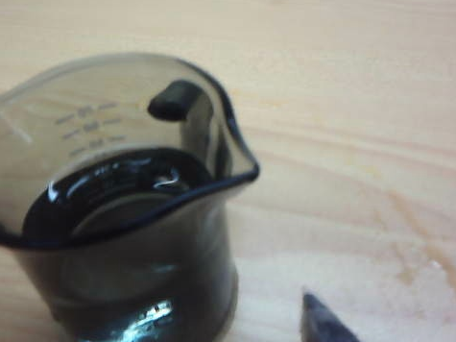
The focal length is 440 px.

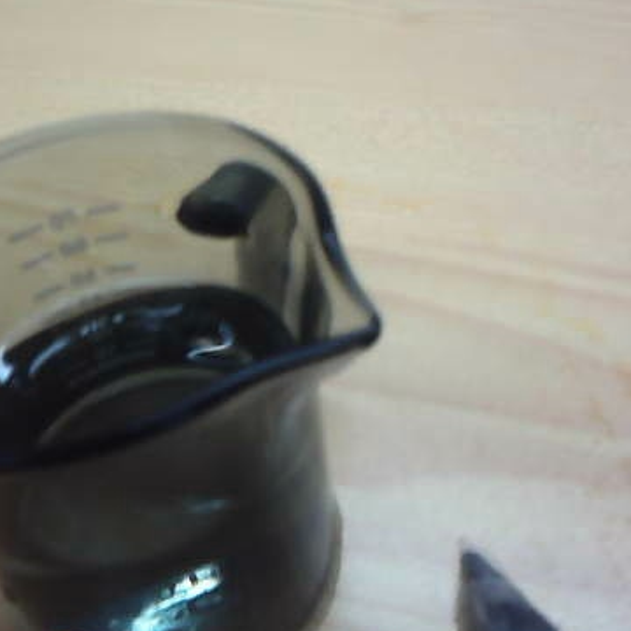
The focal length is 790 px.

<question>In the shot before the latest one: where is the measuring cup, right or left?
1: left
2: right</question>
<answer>1: left</answer>
